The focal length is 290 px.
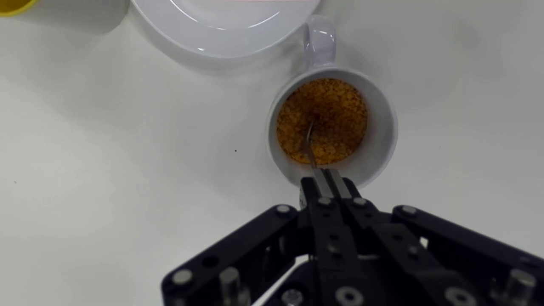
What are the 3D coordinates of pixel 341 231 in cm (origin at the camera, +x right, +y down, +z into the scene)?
(2.5, 2.6, 9.7)

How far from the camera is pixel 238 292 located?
89 millimetres

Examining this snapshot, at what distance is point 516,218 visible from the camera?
0.313 m

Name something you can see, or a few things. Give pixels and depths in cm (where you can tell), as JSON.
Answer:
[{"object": "white plate", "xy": [229, 38], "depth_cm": 27.2}, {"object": "mug", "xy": [381, 136]}, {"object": "thin metal spoon", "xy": [308, 146]}]

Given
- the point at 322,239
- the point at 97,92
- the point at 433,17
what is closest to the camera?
the point at 322,239

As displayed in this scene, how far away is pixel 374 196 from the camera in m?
0.315

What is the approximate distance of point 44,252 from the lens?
353 mm

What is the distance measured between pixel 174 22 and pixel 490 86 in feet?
1.000

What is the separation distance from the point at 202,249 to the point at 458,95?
1.043ft

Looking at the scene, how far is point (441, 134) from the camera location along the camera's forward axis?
0.294 metres

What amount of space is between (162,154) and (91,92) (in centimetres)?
9.4

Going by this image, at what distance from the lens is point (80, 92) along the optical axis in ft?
0.979

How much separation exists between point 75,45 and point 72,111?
0.221 ft

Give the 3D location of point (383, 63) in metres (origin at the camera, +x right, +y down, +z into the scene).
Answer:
(0.111, -0.085, 0.279)

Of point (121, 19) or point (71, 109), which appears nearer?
point (121, 19)

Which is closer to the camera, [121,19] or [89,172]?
[121,19]

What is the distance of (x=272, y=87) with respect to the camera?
28.9 centimetres

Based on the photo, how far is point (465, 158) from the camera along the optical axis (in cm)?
29.9
